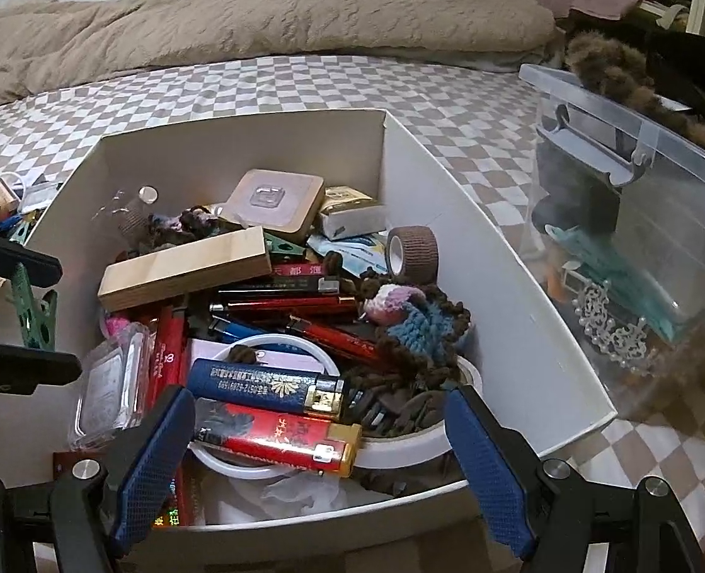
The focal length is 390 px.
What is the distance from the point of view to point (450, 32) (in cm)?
82.9

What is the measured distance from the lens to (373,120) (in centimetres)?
32.7

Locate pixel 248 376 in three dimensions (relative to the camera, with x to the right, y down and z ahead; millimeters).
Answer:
(-48, 42, 174)

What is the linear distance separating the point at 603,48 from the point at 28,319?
1.216 feet

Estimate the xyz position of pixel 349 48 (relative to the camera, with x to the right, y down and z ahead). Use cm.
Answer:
(0.2, -59.8, 85.2)

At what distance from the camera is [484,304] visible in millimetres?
213

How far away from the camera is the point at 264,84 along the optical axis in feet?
2.278

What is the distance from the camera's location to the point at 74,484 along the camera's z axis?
0.058 metres

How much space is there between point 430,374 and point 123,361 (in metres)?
0.173

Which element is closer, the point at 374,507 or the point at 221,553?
the point at 374,507

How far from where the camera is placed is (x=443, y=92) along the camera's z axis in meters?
0.731

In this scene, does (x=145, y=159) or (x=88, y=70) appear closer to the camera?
(x=145, y=159)

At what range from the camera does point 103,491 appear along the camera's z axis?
61 mm

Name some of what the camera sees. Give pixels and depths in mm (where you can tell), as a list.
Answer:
- beige duvet (255, 24): 773 mm
- clear plastic bin (664, 232)
- clip (34, 318): 127 mm

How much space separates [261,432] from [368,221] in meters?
0.204

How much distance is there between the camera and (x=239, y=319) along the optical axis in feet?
0.748

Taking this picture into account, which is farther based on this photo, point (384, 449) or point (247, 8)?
point (247, 8)

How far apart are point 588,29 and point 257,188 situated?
4.137ft
